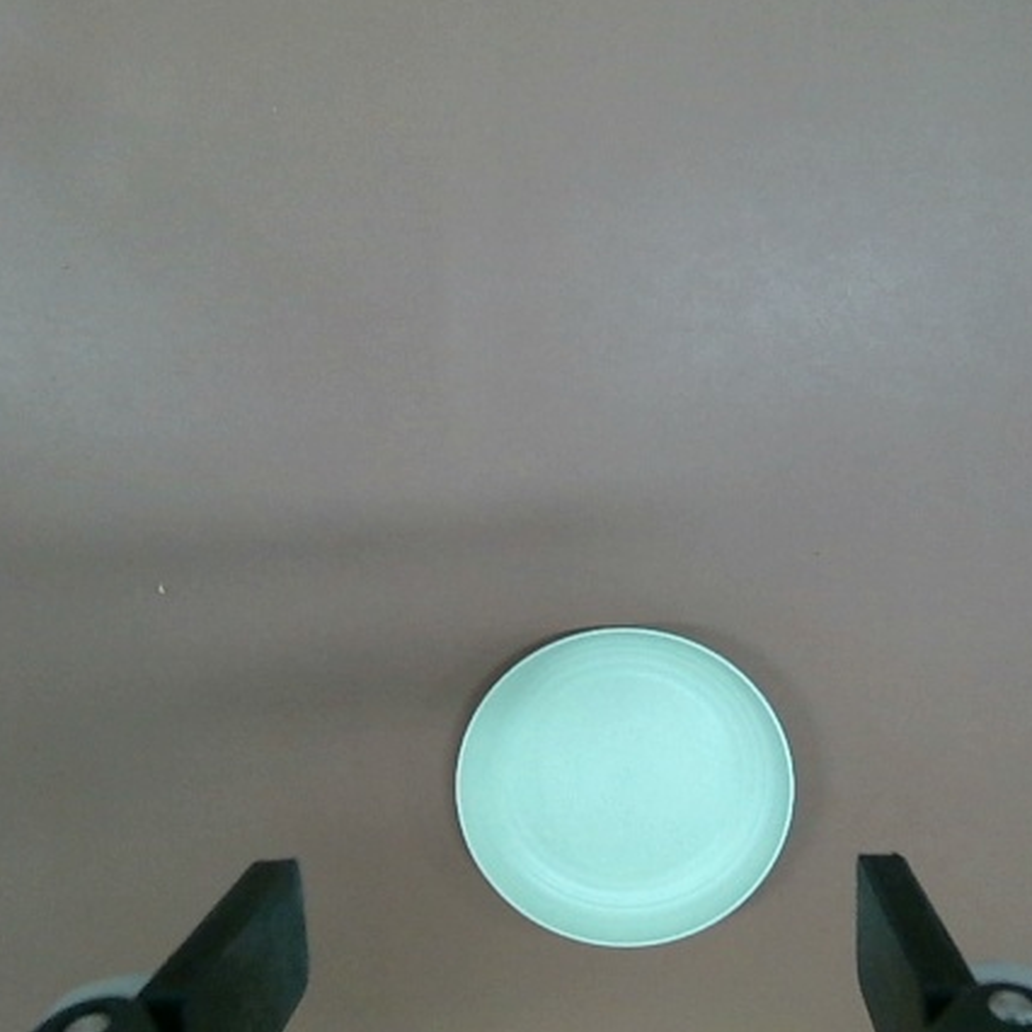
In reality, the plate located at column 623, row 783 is 22.6 centimetres wide.
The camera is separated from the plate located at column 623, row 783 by 63.8 centimetres.
